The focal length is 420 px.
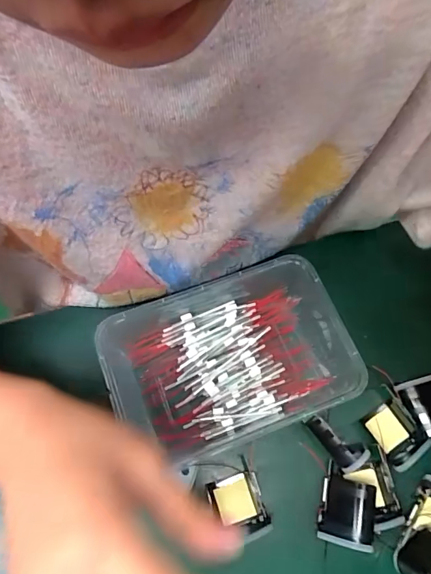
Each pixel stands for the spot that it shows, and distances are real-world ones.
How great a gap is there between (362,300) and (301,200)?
13.0cm

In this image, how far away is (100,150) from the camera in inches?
8.82

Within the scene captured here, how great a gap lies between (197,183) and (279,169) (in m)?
0.051

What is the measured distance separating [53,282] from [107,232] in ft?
0.348

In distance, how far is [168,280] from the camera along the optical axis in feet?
1.048

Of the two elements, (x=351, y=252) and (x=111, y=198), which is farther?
(x=351, y=252)

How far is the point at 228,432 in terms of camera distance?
30.4 centimetres

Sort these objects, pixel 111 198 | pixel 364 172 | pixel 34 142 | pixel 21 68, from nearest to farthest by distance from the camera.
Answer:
pixel 21 68
pixel 34 142
pixel 111 198
pixel 364 172

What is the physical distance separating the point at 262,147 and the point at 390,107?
0.073m

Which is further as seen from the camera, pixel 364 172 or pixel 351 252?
pixel 351 252

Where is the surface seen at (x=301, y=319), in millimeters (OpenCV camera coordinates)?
(70, 26, 343)

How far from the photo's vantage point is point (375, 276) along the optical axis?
0.372 meters

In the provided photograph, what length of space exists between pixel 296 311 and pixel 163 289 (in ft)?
0.358

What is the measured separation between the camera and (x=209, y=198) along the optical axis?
0.896 ft

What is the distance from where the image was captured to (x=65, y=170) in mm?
233

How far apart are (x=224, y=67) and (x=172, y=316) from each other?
18.2cm

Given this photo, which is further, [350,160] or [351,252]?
[351,252]

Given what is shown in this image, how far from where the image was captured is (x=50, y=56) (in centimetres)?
18.2

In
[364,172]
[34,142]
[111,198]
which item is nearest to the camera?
[34,142]

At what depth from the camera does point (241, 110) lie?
221 millimetres

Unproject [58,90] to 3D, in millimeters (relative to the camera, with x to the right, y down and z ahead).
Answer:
(-73, -92, 198)

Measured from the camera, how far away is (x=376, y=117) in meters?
0.236

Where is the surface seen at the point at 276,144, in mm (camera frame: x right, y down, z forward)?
(35, -83, 246)
